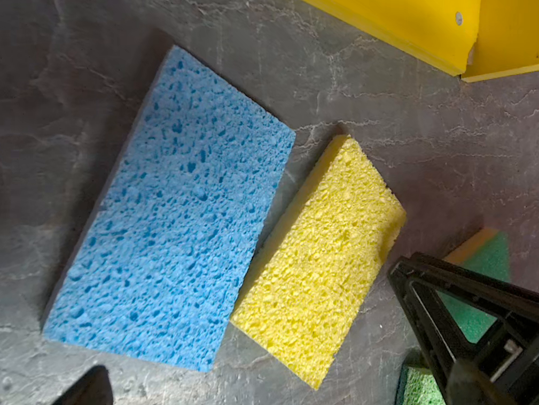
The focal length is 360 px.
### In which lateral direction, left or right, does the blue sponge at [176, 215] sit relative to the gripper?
Easy: left.

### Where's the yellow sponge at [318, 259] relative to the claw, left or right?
Easy: right.

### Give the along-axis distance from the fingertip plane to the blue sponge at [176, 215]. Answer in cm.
Around 7.3 cm to go.

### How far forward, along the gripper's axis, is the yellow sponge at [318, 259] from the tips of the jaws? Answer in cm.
I'd say 10.4 cm.

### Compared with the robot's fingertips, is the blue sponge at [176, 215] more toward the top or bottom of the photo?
The blue sponge at [176, 215] is nearer the top of the photo than the robot's fingertips.

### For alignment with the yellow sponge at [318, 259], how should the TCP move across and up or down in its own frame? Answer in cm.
The gripper should go 2.2 cm right and 4.6 cm down.

